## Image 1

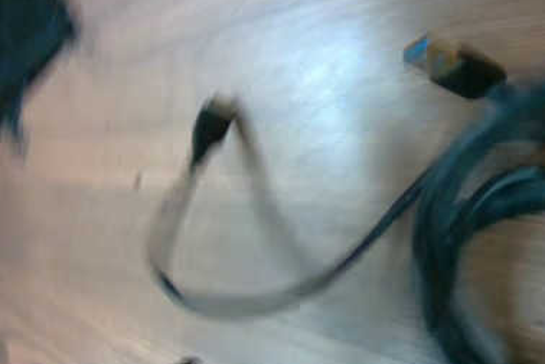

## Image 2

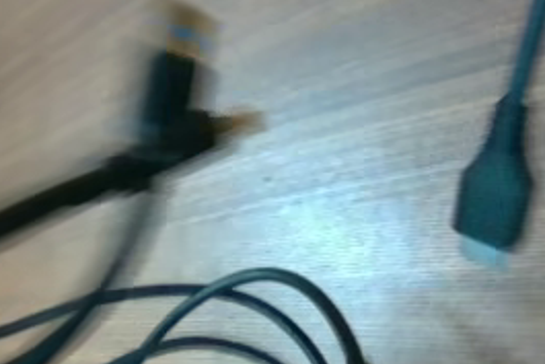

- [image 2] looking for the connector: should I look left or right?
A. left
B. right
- B
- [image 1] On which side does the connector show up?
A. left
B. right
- B
